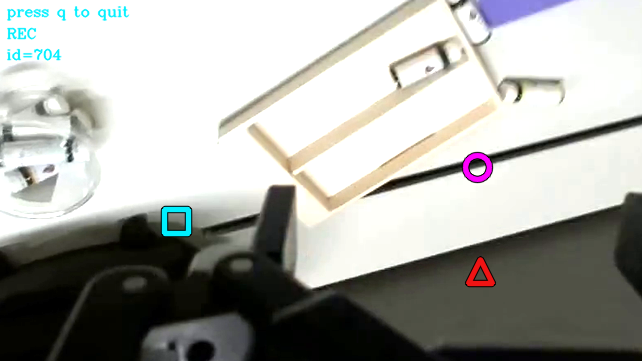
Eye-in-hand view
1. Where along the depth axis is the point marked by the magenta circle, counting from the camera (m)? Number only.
0.794
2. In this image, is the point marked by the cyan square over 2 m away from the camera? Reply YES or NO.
NO
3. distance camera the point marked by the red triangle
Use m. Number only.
0.886
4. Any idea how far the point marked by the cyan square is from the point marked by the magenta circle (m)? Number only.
0.394
